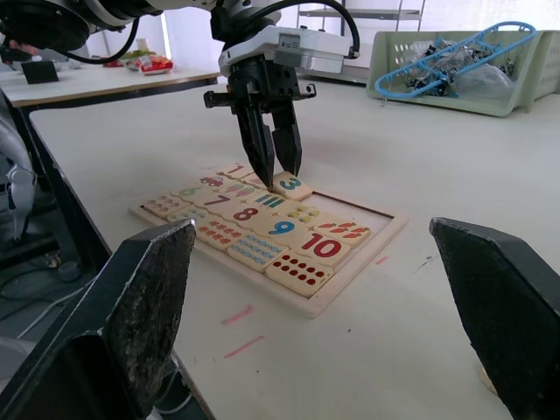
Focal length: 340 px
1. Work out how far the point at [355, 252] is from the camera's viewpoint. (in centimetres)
23 cm
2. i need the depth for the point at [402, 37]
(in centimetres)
65 cm
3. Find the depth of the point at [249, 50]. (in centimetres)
27 cm
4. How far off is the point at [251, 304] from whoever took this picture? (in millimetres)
195 mm
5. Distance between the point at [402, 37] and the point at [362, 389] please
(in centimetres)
68 cm
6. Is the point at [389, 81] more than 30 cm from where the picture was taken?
yes
